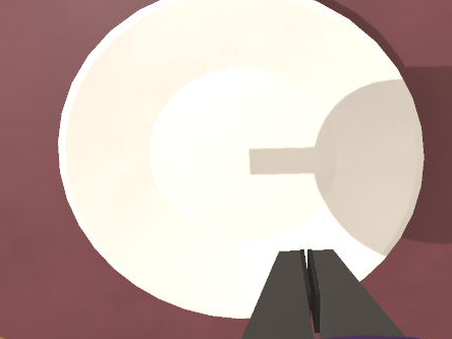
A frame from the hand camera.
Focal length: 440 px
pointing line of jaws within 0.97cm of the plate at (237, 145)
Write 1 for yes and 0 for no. 0
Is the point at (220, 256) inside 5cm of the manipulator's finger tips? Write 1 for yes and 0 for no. 0
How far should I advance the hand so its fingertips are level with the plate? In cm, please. Roughly 9.9cm
